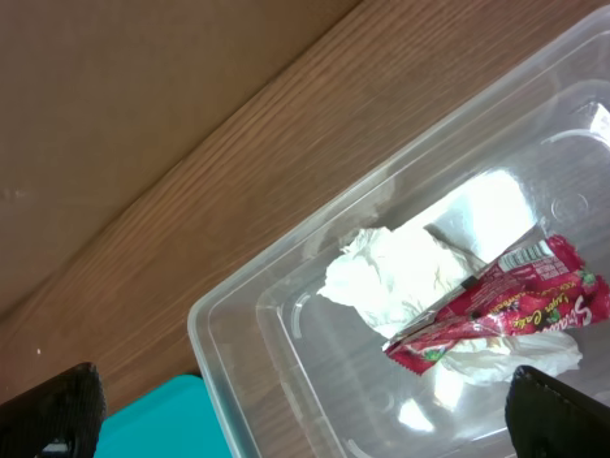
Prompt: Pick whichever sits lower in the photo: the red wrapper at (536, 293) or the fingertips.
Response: the fingertips

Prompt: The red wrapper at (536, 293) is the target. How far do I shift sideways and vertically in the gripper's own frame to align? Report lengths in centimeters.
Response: right by 13.7 cm, down by 6.4 cm

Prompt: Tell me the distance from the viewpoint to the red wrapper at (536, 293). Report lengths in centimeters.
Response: 24.8 cm

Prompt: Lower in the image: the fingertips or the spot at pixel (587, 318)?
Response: the fingertips

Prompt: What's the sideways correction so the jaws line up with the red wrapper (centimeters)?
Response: right by 13.7 cm

